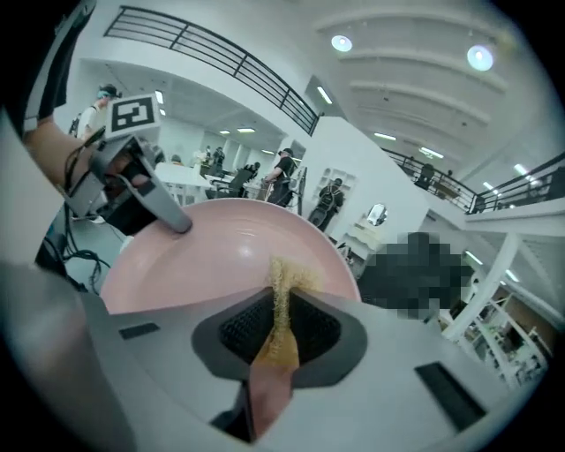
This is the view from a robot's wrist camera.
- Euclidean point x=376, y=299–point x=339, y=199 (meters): 2.77
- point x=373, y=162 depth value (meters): 2.79
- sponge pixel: x=281, y=296
